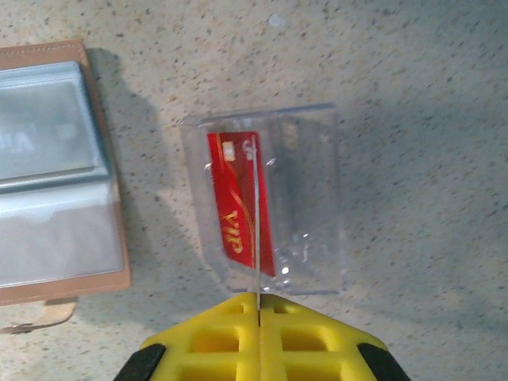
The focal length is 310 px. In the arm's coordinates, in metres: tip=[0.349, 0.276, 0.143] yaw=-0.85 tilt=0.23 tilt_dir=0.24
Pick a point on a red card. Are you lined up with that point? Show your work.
Red card: pixel (232, 202)
Going straight down, the gripper lands at: (241, 211)
Gap right in the image ≈ -0.005 m
Gap up in the image ≈ 0.003 m
Image right, in the arm's axes = (cos(yaw), sin(yaw)) = (cos(-0.85), sin(-0.85)) = (0.660, -0.751)
Image up, in the arm's axes = (-sin(yaw), cos(yaw)) = (0.751, 0.660)
Move = gap right · image right + gap up · image up = -0.005 · (0.660, -0.751) + 0.003 · (0.751, 0.660) = (-0.001, 0.006) m
New position = tip + move = (0.349, 0.276) + (-0.001, 0.006) = (0.348, 0.282) m
Length of the move = √((-0.001)² + 0.006²) = 0.006 m
Lined up (within 0.02 m)? 0.006 < 0.02, so yes
